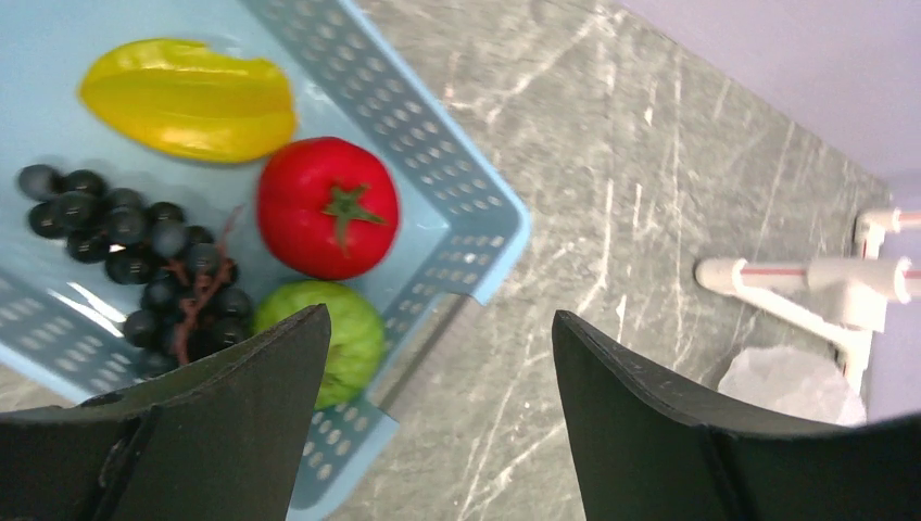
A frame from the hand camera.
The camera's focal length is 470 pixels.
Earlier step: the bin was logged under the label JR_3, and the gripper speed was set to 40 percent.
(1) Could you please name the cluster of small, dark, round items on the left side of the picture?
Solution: A bunch of dark grapes
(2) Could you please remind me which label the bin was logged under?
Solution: JR_3
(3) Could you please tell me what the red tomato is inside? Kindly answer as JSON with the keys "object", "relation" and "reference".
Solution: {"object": "red tomato", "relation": "in", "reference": "blue plastic basket"}
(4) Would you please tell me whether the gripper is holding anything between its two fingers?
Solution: No, nothing is held.
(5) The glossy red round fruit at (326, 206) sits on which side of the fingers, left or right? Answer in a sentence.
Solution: Horizontally, the glossy red round fruit at (326, 206) is offset from the gripper to the left.
